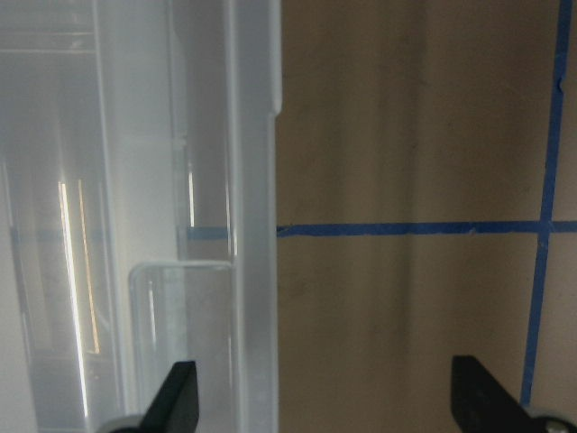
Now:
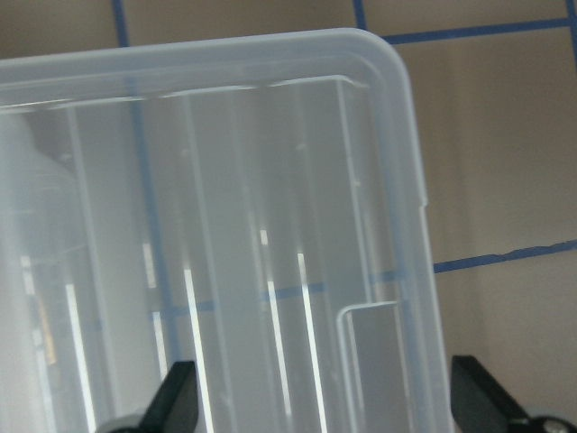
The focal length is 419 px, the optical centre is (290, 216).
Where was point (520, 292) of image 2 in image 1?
out of view
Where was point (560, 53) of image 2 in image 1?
out of view
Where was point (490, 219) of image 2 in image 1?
out of view
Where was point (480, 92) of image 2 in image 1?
out of view
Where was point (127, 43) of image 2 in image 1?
out of view
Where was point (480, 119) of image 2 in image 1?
out of view
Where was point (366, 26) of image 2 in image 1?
out of view
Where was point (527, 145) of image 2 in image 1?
out of view
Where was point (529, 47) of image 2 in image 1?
out of view
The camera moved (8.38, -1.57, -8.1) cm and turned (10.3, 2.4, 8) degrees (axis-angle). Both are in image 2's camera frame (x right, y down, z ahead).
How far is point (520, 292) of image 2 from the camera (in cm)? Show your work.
In image 1: out of view, so can't triangulate
Estimated depth ≈ 44.8 cm
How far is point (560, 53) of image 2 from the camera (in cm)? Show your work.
In image 1: out of view, so can't triangulate
Estimated depth ≈ 45.1 cm
